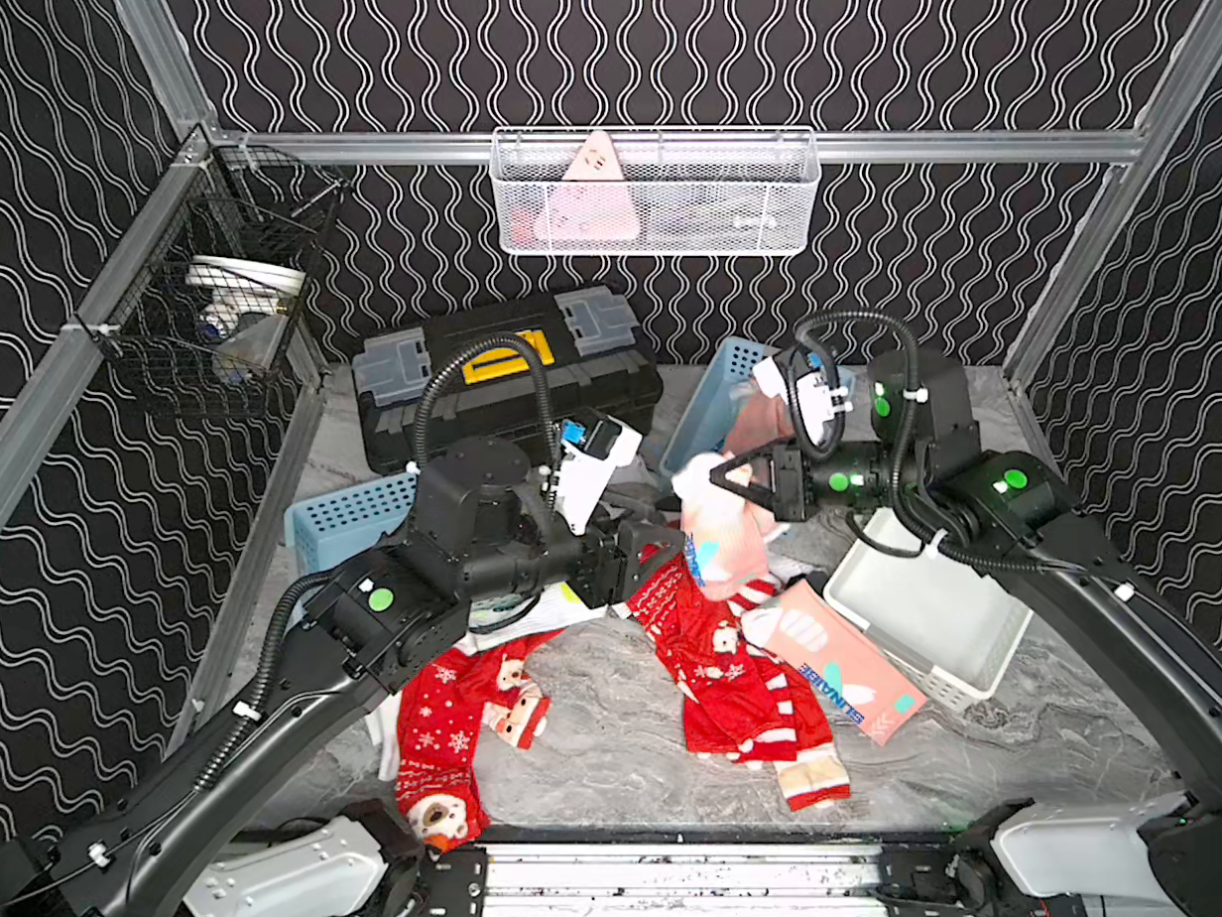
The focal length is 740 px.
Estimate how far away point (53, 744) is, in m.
0.707
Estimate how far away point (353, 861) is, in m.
0.614
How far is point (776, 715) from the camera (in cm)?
85.2
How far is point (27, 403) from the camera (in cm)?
65.8
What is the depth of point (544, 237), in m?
0.919
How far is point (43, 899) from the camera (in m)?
0.381
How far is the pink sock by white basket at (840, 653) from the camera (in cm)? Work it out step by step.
True span ≈ 9.6 cm
Endpoints: (816, 684), (864, 622)
Apparent span = √((864 − 816)² + (684 − 622)²) = 78 px
Distance from the camera = focal length × true span / apparent span = 740 × 9.6 / 78 = 91.1 cm
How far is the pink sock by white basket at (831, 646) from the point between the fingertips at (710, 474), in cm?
31.5
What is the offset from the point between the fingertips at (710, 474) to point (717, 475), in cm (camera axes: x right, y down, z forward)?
0.5, 0.1, -0.9
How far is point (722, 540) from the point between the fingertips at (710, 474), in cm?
7.2
